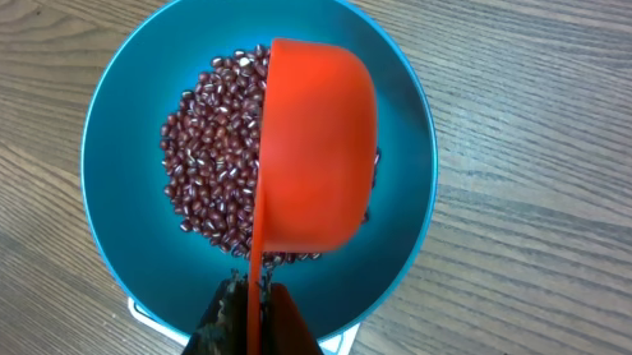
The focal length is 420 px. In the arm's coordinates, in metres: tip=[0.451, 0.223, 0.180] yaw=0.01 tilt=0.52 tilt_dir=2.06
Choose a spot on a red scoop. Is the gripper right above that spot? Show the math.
Red scoop: at (317, 147)
Where the gripper would land: (336, 214)
Offset right in the image ≈ 0.011 m, ignoring height (the point only appears left of the landing spot because of the viewpoint)
Offset up in the image ≈ 0.036 m
Image right, in the arm's axes = (cos(yaw), sin(yaw)) = (cos(0.01), sin(0.01)) = (1.000, 0.010)
Image up, in the arm's axes = (-sin(yaw), cos(yaw)) = (-0.010, 1.000)
Move = offset right × image right + offset up × image up = 0.011 × (1.000, 0.010) + 0.036 × (-0.010, 1.000) = (0.011, 0.036) m
Target = tip + move = (0.451, 0.223) + (0.011, 0.036) = (0.462, 0.259) m
Length of the move = √(0.011² + 0.036²) = 0.038 m
Lined up (within 0.02 m)? 0.038 ≥ 0.02, so no
